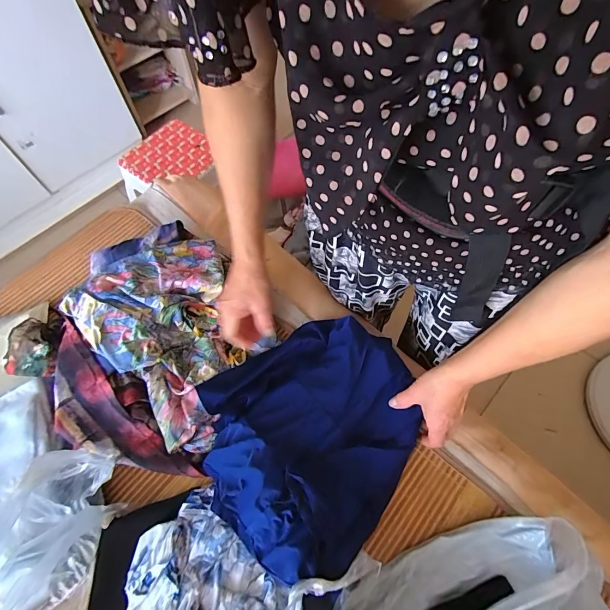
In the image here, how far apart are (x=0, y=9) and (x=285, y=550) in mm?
1581

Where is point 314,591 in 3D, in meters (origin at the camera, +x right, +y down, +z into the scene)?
(0.009, 0.291, 0.343)

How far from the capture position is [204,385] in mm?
454

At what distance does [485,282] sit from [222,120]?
0.977ft

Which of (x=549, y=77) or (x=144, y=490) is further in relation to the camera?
(x=144, y=490)

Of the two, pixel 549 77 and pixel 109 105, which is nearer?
pixel 549 77

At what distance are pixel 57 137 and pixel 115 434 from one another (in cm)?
121.8

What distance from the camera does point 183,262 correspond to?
0.553 m

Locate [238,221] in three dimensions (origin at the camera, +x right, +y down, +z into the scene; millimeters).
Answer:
(-76, -95, 401)

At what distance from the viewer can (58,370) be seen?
18.64 inches

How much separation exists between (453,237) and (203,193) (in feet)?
1.782

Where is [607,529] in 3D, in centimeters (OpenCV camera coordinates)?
(38.5, 28.6, 43.4)

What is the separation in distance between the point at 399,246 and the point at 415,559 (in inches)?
14.78

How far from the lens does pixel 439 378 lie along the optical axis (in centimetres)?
39.5

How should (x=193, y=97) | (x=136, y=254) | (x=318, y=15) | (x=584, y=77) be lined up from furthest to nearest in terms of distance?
(x=193, y=97), (x=136, y=254), (x=318, y=15), (x=584, y=77)

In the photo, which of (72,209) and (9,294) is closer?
(9,294)

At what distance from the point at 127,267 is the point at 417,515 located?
53.5cm

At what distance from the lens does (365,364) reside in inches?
19.07

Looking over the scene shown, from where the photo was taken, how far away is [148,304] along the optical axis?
504mm

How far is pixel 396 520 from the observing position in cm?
44.1

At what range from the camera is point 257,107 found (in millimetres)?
361

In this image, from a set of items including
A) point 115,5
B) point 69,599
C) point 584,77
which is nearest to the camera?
point 584,77

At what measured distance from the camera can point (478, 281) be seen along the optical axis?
0.321 meters
